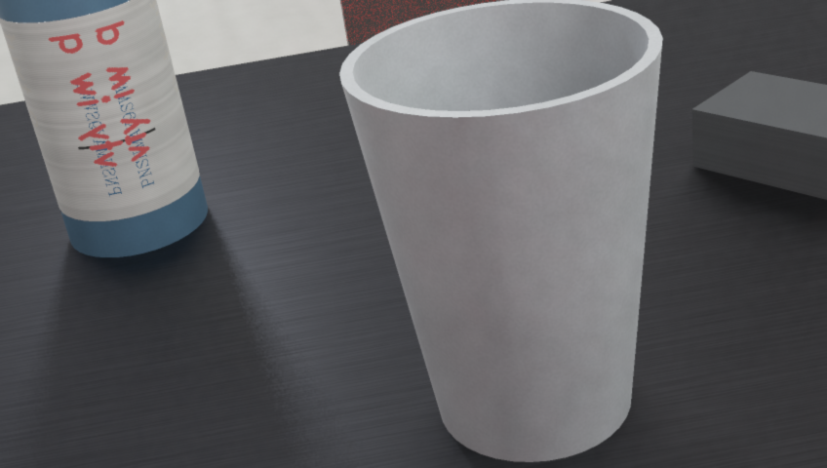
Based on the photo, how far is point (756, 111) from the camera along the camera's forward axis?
0.395 m

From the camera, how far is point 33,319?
0.382 metres

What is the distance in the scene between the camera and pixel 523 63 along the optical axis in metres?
0.295

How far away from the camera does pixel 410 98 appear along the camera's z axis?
29.0cm

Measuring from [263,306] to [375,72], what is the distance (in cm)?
11.7

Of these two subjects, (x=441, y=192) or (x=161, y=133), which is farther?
(x=161, y=133)

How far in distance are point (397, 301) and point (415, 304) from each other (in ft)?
0.278

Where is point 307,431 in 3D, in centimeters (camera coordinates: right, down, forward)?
(-2.9, 5.3, 30.9)

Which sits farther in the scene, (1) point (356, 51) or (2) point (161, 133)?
(2) point (161, 133)

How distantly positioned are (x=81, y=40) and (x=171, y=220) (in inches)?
2.90

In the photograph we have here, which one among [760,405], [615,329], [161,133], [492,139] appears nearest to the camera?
[492,139]

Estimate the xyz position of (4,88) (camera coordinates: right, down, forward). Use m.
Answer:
(-0.916, -0.327, 2.565)

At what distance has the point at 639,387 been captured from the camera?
12.05 inches

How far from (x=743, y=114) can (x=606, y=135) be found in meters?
0.173

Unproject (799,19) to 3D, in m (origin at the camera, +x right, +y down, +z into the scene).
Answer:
(0.178, -0.099, 0.528)

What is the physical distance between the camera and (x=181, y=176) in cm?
41.3

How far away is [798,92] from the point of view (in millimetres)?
404

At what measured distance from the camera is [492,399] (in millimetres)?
276

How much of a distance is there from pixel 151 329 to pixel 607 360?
15.9 centimetres

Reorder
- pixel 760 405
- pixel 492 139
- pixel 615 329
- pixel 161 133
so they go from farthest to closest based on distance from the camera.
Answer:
pixel 161 133 > pixel 760 405 > pixel 615 329 > pixel 492 139

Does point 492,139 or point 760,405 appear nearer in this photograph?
point 492,139

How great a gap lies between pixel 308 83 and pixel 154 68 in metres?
0.154

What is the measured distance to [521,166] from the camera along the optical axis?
236 millimetres
